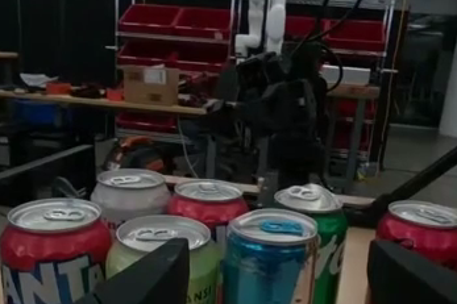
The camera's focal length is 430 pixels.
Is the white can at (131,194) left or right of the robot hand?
left
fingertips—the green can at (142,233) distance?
16 cm
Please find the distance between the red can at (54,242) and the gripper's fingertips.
18 cm
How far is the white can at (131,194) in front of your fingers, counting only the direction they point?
21 cm
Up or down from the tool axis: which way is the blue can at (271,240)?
down
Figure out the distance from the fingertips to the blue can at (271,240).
12 cm
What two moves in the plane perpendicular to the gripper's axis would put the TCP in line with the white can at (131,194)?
10 cm to the left and 6 cm down
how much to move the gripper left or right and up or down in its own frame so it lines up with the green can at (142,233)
7 cm to the left and 6 cm down
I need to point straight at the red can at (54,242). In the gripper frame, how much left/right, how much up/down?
12 cm to the left and 6 cm down
